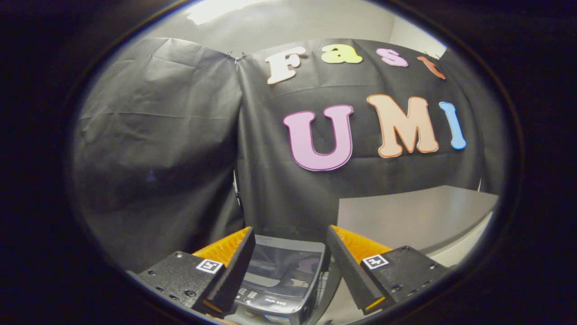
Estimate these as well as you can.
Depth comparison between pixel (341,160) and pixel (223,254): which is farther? Pixel (341,160).
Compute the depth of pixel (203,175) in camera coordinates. 54.1 cm.
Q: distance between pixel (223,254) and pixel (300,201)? 36.8 cm.
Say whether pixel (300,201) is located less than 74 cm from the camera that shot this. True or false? True.
